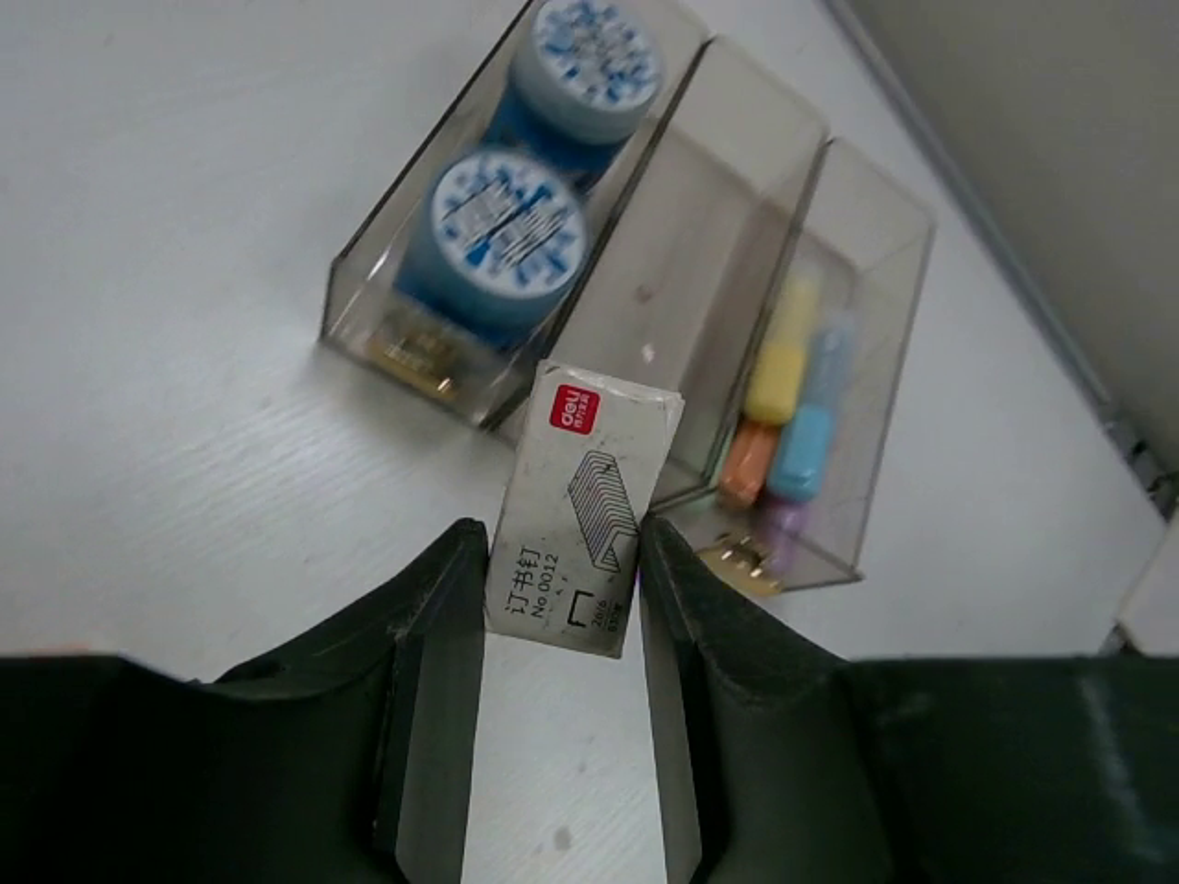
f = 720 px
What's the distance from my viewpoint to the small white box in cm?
14.0cm.
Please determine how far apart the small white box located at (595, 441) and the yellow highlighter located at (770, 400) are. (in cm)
22.1cm.
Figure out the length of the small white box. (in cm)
5.3cm.
